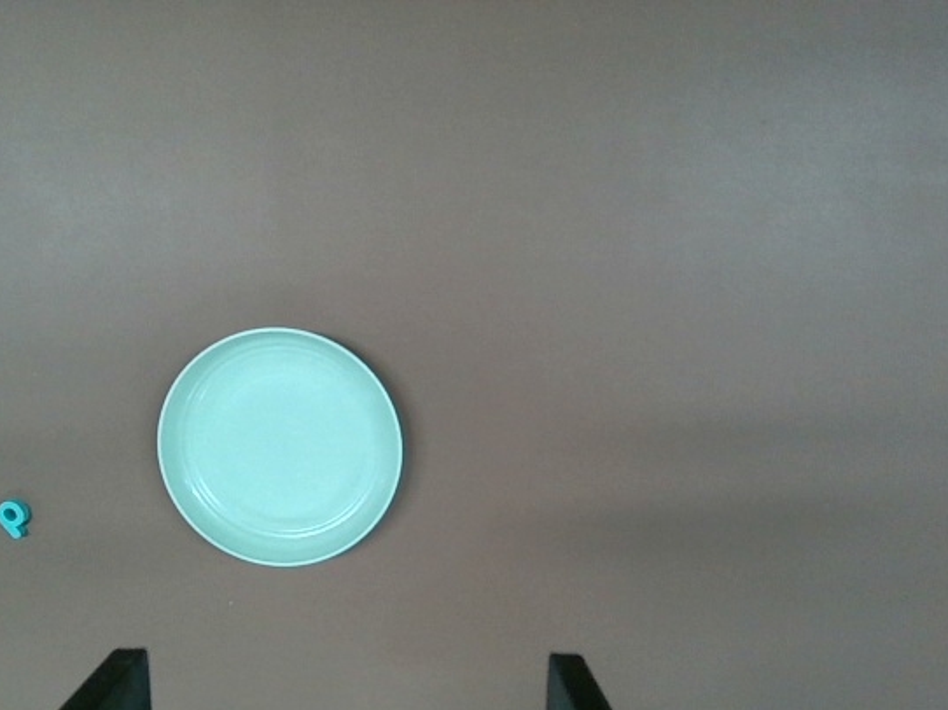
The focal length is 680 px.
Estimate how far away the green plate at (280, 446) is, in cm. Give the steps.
Physical size ≈ 19.9 cm
Opposite edges: (158, 446), (403, 446)
Size in the image = 403 - 158 = 245 px
Distance from the camera = focal length * physical size / size in the image = 680 * 19.9 / 245 = 55.2 cm
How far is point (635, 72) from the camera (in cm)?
50.4
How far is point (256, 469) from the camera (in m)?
0.568
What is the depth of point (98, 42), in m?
0.512
